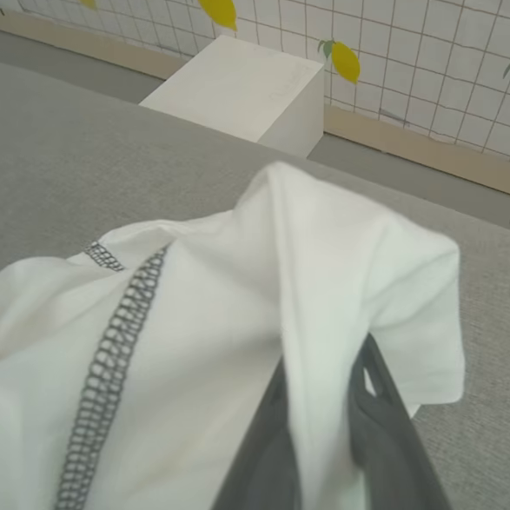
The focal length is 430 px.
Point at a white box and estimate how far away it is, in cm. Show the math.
Pixel: (244, 89)
Edge pixels: (180, 68), (322, 114)
Size in the image = √((322 - 180)² + (114 - 68)²) = 149 px
Real size ≈ 24.6 cm
Distance from the camera = focal length × real size / size in the image = 430 × 24.6 / 149 = 71.0 cm
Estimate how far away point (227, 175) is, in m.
0.279
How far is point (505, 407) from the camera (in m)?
0.203
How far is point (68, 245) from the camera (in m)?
0.246
